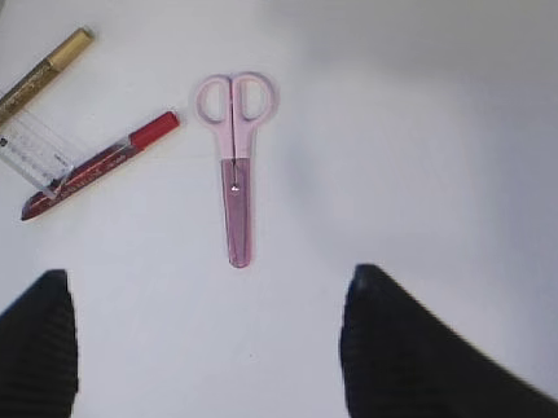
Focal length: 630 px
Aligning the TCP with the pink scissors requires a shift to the right.
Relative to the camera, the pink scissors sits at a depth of 0.41 m.
